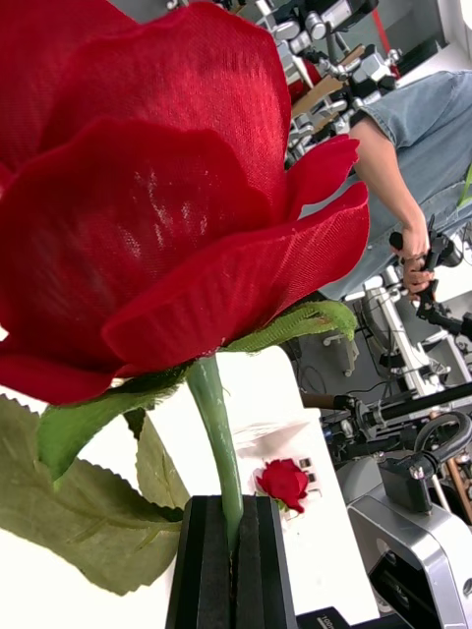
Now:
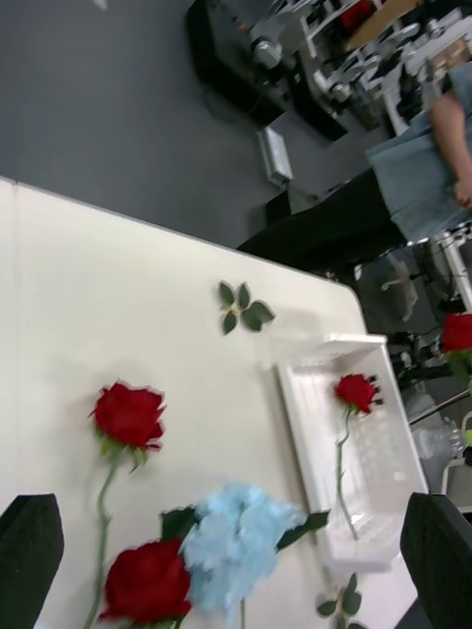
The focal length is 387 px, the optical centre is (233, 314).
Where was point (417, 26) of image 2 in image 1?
[344, 102]
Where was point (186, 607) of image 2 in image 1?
out of view
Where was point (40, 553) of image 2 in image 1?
on the gripper
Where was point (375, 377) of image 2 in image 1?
[308, 461]
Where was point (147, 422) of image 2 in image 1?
out of view
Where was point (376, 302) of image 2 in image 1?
[318, 357]
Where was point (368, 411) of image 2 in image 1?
[300, 508]
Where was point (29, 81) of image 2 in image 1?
out of view
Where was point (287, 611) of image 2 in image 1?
out of view
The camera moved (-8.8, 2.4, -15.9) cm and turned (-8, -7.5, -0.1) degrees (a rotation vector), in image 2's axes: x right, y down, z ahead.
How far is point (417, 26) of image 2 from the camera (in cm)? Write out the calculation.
Same point in image 1: (344, 102)
Lens distortion: too large to triangulate
Depth by eye ~ 311.9 cm
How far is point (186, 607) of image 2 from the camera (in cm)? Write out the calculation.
Same point in image 1: out of view, so can't triangulate
Depth by eye ~ 36.5 cm
